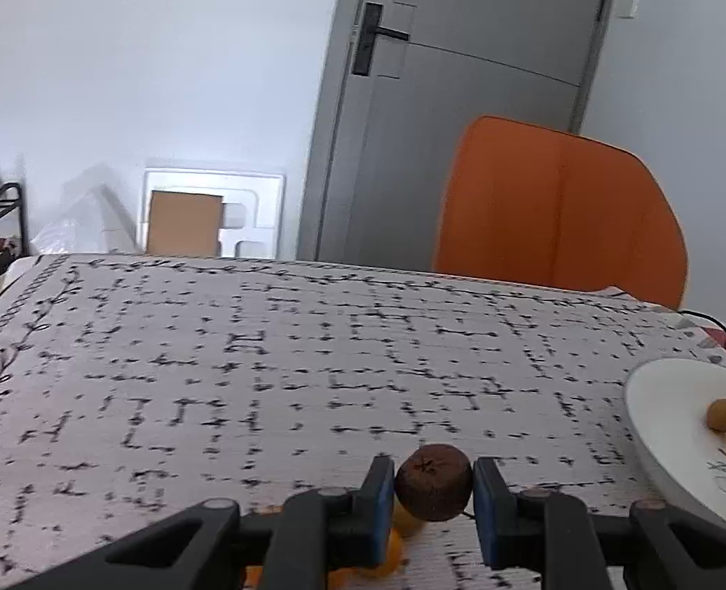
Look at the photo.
camera to the spot at pixel x=244, y=367 distance pls
[meters]
Answer: The depth of the spot at pixel x=244, y=367 is 0.32m.
How far away from the viewer does the spot at pixel x=614, y=22 sit (meters)?
Answer: The range from the camera to the spot at pixel x=614, y=22 is 1.44m.
Estimate, in the real 3D scene, the distance from the spot at pixel x=192, y=202 to the spot at pixel x=261, y=172. [meters]
Answer: Going straight from the spot at pixel x=192, y=202 to the spot at pixel x=261, y=172 covers 0.24m.
Report the depth value at the spot at pixel x=261, y=172. [meters]
Answer: From the viewpoint of this photo, the spot at pixel x=261, y=172 is 1.62m away.
Please determine whether the spot at pixel x=670, y=73 is closer to the camera than the spot at pixel x=378, y=142.
Answer: yes
